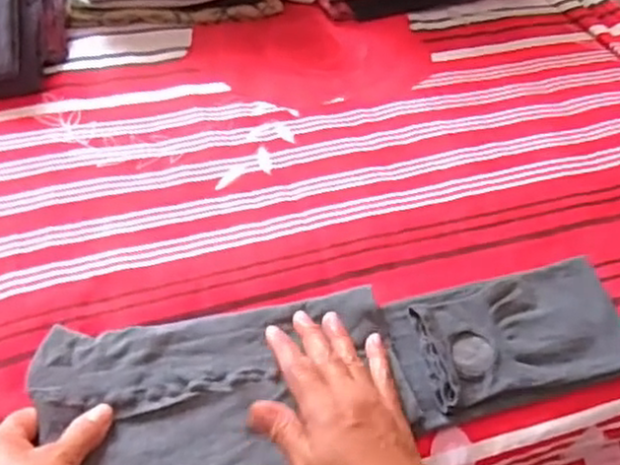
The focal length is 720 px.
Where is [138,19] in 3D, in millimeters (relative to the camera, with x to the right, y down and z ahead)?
(-195, -246, 817)

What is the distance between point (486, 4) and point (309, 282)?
18.92 inches

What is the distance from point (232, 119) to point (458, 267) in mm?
276

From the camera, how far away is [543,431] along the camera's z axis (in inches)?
21.61

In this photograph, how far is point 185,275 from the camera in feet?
1.934

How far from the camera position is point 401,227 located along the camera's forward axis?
628 mm

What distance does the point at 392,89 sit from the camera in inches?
30.03

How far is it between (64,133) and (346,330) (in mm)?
337

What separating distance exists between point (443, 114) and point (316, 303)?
27.1 cm

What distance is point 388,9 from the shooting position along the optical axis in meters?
0.855

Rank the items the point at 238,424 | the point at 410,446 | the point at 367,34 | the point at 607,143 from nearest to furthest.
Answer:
the point at 410,446, the point at 238,424, the point at 607,143, the point at 367,34

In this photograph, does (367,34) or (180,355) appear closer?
(180,355)

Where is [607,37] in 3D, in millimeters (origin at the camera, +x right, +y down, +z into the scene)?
(361, -236, 832)

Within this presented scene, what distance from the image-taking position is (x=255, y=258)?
602 mm

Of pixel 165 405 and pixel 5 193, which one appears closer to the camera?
pixel 165 405

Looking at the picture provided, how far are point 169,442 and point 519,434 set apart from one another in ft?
0.838

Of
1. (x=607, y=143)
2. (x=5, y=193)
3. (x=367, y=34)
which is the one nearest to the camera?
(x=5, y=193)

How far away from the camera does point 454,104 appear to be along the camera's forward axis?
74.2 cm

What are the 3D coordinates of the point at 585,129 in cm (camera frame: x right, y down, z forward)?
(28.5, -10.6, 71.7)

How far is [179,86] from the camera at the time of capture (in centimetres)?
74.6

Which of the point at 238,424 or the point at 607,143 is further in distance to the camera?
the point at 607,143

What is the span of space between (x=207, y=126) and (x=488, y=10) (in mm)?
398

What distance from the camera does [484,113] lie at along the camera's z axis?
73.2 cm
